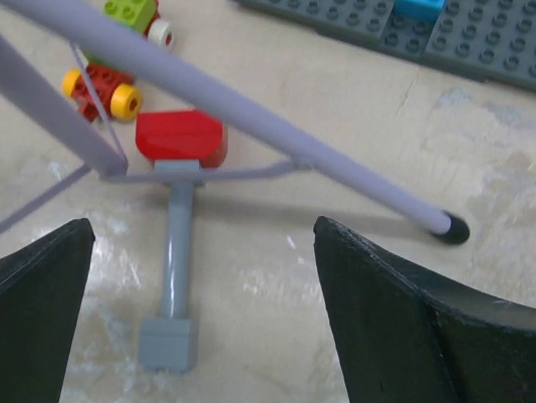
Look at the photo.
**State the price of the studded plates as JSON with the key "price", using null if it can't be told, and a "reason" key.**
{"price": null, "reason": "The price can't be told from the photo."}

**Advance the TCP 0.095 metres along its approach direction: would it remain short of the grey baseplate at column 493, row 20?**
Yes

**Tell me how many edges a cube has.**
A cube has 12 edges.

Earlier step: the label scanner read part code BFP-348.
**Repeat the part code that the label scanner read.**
BFP-348

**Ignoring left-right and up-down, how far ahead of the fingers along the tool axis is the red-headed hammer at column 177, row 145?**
Approximately 0.145 metres

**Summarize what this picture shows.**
Two dark gripper fingers are above a pale, worn surface with a toy hammer, colourful building-brick pieces, grey studded plates and a pale tubular frame crossing the view.

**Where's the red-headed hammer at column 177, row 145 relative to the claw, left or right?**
Left

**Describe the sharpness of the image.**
Slightly soft and grainy

